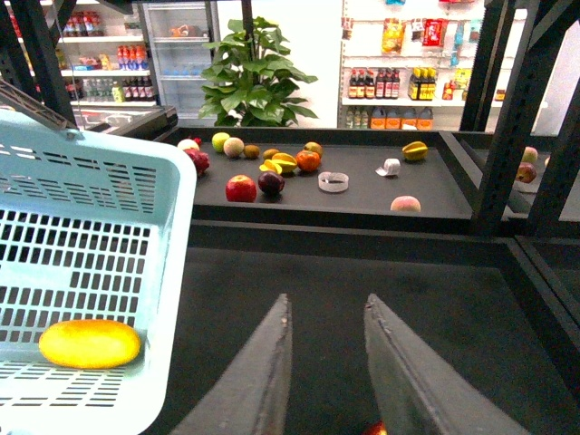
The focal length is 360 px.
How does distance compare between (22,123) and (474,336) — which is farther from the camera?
(474,336)

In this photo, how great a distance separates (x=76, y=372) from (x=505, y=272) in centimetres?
80.3

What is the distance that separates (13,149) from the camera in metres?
0.376

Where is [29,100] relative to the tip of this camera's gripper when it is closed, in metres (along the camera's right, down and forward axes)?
(-0.239, -0.130, 0.216)

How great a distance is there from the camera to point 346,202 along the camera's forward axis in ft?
3.594

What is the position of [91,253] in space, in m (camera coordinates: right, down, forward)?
(-0.293, 0.046, 0.529)

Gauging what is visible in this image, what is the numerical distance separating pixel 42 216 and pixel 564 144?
955 millimetres

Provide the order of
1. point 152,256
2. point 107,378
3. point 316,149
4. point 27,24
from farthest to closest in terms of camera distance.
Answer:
point 316,149 > point 27,24 > point 152,256 > point 107,378

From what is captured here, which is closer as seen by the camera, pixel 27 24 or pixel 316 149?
pixel 27 24

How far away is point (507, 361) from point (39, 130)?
2.411 feet

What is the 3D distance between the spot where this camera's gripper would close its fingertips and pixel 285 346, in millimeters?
24

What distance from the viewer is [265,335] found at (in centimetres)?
7.9

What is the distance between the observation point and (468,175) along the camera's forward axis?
1.117 meters

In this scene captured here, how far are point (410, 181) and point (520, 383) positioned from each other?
756mm

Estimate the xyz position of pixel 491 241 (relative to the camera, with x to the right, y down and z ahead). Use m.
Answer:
(0.448, 0.044, 0.798)

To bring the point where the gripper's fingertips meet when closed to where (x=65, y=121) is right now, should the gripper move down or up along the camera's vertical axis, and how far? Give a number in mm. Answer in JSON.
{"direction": "up", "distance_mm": 119}

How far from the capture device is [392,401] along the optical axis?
0.079 m

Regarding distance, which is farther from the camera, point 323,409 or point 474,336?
point 474,336

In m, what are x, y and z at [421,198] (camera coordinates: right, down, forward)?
(0.405, -0.071, 1.109)

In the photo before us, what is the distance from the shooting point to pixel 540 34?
584 mm

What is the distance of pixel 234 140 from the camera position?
4.671 ft

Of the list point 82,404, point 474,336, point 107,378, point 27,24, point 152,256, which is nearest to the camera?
point 82,404

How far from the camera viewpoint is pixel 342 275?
2.616ft

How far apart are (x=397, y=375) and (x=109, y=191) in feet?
1.516

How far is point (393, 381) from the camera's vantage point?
77 mm

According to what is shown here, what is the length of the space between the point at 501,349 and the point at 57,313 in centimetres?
71.5

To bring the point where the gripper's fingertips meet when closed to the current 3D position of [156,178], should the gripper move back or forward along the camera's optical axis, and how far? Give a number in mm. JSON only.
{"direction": "forward", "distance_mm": 320}
